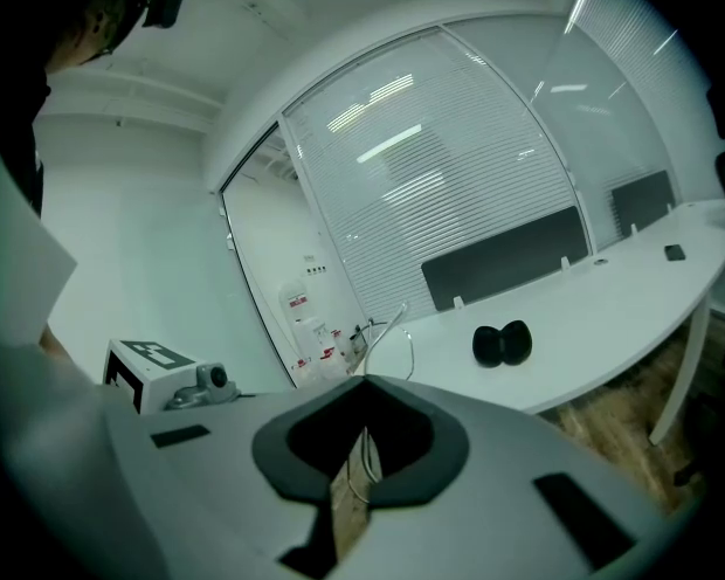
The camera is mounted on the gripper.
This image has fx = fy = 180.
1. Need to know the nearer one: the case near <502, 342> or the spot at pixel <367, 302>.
Should be the case near <502, 342>.
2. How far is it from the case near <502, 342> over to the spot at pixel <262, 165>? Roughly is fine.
Roughly 330 centimeters in a straight line.
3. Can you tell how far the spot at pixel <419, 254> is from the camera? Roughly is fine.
I'd estimate 76 centimeters.
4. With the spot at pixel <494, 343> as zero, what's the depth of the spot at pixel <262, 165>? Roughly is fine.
That's about 181 centimeters.
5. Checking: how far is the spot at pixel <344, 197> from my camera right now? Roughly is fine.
Approximately 83 centimeters.
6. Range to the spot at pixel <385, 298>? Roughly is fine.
It's roughly 85 centimeters from the lens.
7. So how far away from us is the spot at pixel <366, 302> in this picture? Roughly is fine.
Looks like 90 centimeters.
